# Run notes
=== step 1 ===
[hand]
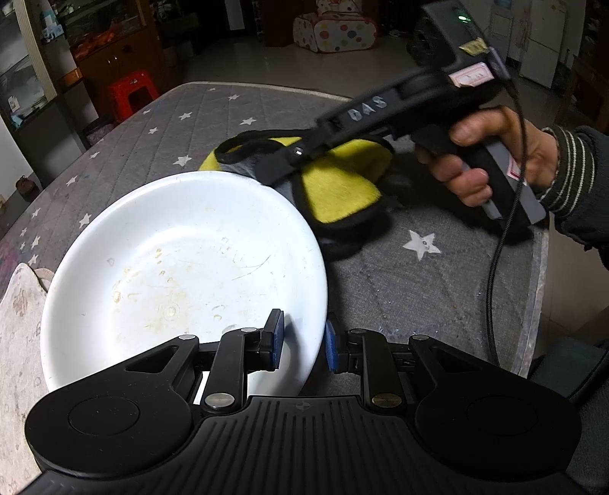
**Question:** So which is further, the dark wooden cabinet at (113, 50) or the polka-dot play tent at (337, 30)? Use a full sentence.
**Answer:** Given the dark wooden cabinet at (113, 50) and the polka-dot play tent at (337, 30), the farther one from the lens is the polka-dot play tent.

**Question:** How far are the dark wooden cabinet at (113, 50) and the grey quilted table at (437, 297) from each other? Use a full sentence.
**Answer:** The straight-line distance between the dark wooden cabinet at (113, 50) and the grey quilted table at (437, 297) is 2227 millimetres.

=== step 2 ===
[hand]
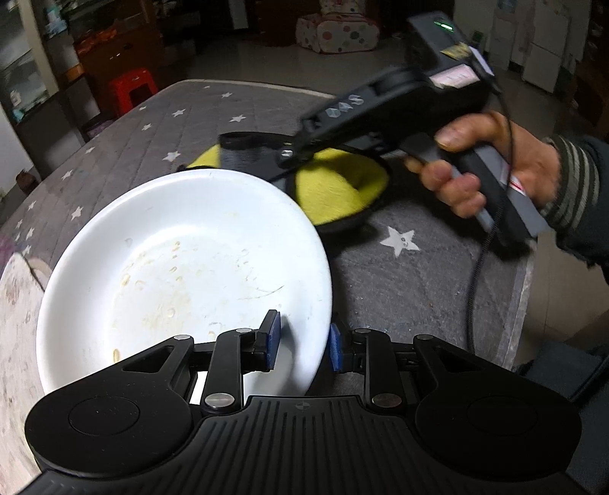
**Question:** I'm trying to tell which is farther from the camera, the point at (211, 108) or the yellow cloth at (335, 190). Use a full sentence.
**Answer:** Comparing the point at (211, 108) with the yellow cloth at (335, 190), the object at greater depth is the point at (211, 108).

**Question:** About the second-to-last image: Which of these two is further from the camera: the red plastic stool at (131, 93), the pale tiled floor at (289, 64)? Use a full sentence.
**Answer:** Comparing the red plastic stool at (131, 93) with the pale tiled floor at (289, 64), the object at greater depth is the pale tiled floor.

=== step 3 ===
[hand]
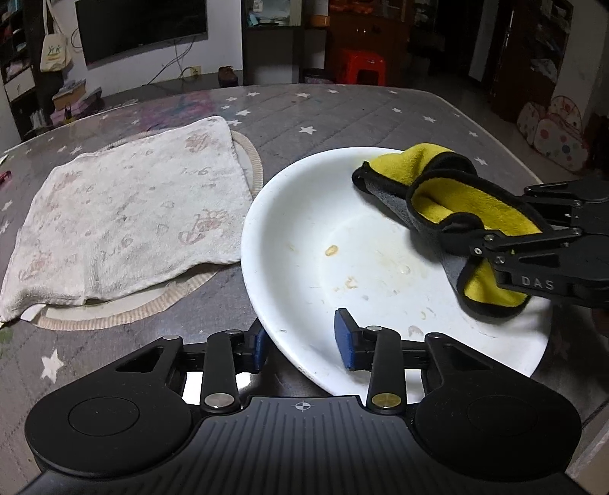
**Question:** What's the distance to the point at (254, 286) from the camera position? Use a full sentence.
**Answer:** From the viewpoint of this photo, the point at (254, 286) is 144 millimetres away.

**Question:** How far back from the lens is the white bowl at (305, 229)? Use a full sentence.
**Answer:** Relative to the camera, the white bowl at (305, 229) sits at a depth of 212 millimetres.

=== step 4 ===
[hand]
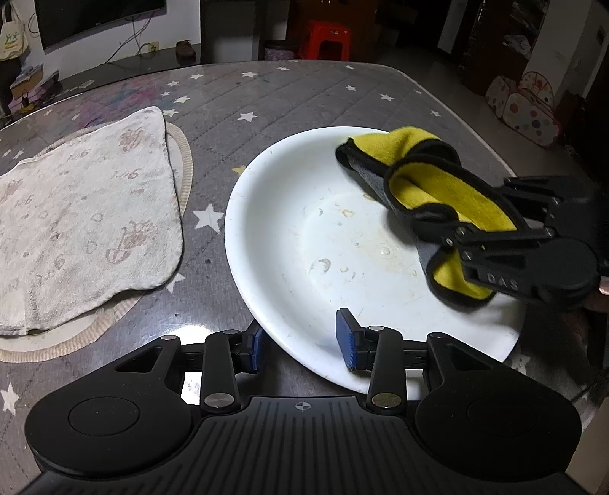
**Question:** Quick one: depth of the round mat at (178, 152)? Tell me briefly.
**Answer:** The round mat at (178, 152) sits 261 millimetres from the camera.

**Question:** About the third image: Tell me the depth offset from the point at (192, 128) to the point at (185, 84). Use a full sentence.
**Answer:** From the camera, the point at (185, 84) is more distant than the point at (192, 128) by 1296 millimetres.

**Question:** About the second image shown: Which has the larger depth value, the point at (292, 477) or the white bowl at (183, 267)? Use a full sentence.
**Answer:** Comparing how far the point at (292, 477) and the white bowl at (183, 267) are from the camera, the farther is the white bowl at (183, 267).

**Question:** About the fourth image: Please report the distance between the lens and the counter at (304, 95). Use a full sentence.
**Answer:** The z-distance from the camera to the counter at (304, 95) is 361 millimetres.

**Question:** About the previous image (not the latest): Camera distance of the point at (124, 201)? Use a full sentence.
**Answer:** Seen from the camera, the point at (124, 201) lies at a depth of 249 millimetres.

